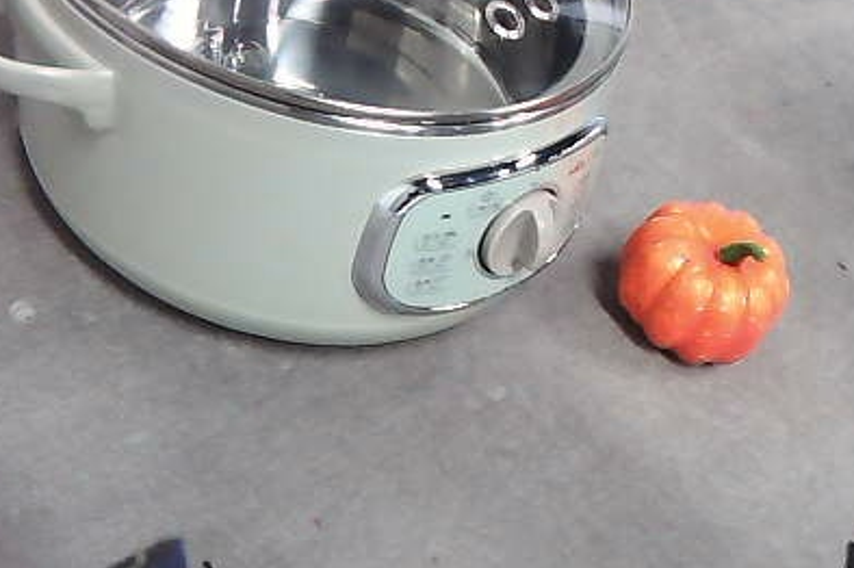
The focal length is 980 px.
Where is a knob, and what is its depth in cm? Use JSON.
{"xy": [527, 235], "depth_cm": 38.8}
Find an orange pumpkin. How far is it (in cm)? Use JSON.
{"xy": [705, 278], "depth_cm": 46.1}
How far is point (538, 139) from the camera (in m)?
0.362
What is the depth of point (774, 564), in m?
0.432
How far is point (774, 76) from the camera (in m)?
0.676
